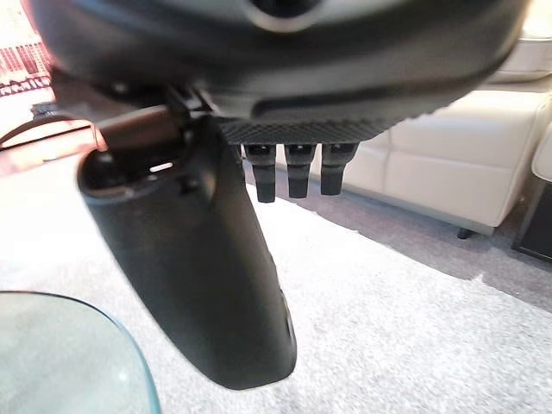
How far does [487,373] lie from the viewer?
428mm

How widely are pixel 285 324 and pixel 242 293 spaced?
0.033 meters

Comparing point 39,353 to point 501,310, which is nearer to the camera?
point 39,353

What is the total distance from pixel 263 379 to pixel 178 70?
0.359ft

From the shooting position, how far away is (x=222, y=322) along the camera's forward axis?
8.2 centimetres

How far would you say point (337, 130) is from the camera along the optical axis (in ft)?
0.231

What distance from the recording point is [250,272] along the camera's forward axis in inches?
3.08

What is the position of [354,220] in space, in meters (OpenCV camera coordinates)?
(0.262, 0.020, 0.858)

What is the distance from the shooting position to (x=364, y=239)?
771 millimetres

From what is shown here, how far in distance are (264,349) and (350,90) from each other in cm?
8.8

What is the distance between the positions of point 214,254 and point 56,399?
209 mm

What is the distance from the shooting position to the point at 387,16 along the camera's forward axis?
0.139ft

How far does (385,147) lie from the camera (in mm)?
708

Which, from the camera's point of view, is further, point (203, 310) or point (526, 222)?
point (526, 222)

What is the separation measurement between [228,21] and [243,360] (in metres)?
0.099

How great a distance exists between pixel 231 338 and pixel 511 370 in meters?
0.569

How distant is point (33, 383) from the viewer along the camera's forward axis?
18.8 centimetres

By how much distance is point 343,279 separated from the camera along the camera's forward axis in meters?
0.653

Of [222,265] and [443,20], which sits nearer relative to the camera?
[443,20]

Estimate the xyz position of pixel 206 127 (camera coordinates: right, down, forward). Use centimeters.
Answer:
(-1.6, -2.0, 6.0)

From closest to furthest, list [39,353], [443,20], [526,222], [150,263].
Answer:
[443,20]
[150,263]
[39,353]
[526,222]

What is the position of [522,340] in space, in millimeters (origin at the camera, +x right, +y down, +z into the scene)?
(438, 224, 458)

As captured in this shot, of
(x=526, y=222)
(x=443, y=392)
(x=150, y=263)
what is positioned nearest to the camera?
(x=150, y=263)
